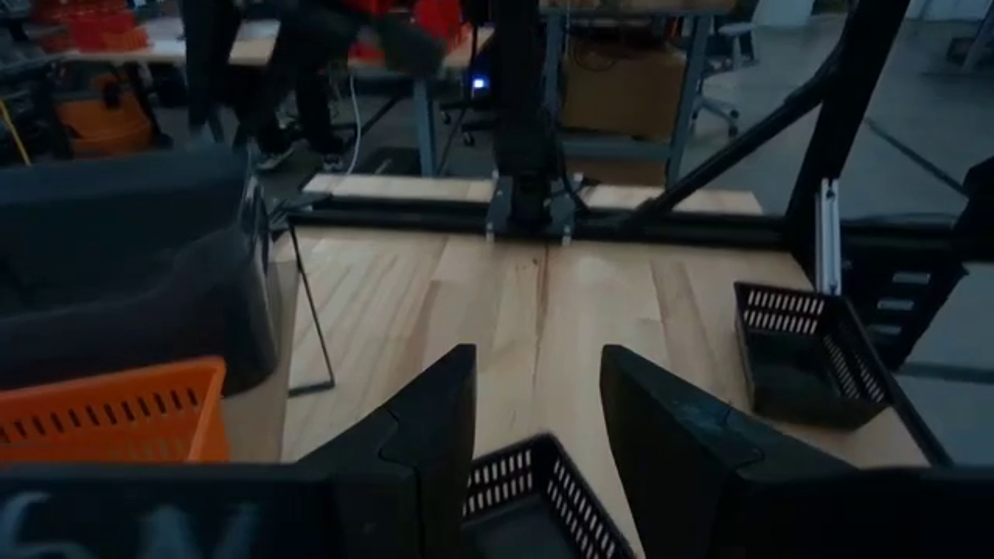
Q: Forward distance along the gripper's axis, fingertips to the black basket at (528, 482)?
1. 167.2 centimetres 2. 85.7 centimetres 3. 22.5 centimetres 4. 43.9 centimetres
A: 3.
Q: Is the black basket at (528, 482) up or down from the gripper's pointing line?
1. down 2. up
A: 1.
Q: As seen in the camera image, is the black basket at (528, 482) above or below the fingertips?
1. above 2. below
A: 2.
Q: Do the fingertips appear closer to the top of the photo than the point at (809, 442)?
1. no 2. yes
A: 2.
